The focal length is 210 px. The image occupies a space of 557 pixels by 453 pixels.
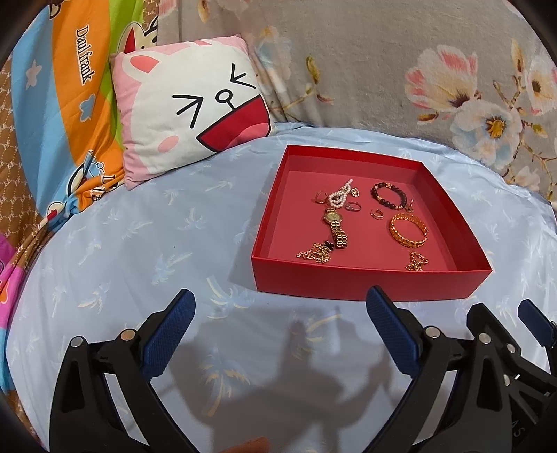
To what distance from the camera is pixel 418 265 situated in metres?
0.20

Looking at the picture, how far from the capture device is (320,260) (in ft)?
0.71

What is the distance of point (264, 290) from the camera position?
0.619 ft

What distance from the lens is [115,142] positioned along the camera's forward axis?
36.1cm

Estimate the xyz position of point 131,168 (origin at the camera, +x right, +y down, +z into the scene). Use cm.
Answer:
(-28.9, -11.4, 33.8)

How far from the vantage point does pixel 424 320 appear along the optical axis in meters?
0.16

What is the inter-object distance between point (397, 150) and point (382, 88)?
152 mm

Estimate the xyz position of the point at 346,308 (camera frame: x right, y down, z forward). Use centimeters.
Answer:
(6.1, 7.4, 17.7)

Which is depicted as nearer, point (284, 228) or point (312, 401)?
point (312, 401)

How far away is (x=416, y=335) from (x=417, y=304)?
0.474ft

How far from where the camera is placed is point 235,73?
1.228ft

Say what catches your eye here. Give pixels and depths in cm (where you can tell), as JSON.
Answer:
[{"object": "gold watch", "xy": [335, 225], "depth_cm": 25.1}, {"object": "shallow red box", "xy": [369, 282]}, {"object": "gold bangle", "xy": [407, 230]}, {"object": "pearl bracelet", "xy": [339, 197]}, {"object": "grey floral blanket", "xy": [400, 59]}, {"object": "colourful cartoon sheet", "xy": [45, 104]}]

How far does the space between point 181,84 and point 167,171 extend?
17.7 cm

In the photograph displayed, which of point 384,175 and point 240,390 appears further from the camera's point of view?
point 384,175

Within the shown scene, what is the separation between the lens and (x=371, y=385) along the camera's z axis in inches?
4.75

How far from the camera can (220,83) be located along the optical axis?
357mm

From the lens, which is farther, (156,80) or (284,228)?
(156,80)

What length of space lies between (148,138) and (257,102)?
24.9 centimetres
